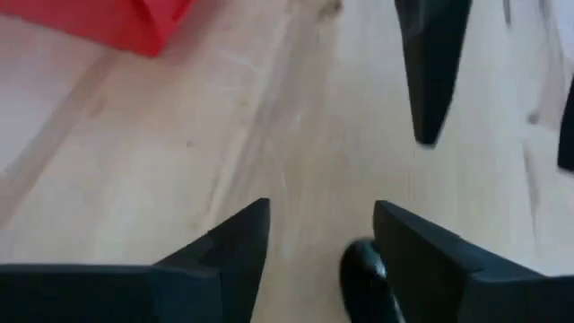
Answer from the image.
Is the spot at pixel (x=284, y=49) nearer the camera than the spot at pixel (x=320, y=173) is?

Nope.

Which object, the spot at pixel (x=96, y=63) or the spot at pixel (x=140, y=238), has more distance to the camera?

The spot at pixel (x=96, y=63) is further away.

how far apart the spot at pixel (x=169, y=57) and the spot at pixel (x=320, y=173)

About 5 inches, straight-line.

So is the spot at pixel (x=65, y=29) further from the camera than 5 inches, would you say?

Yep.

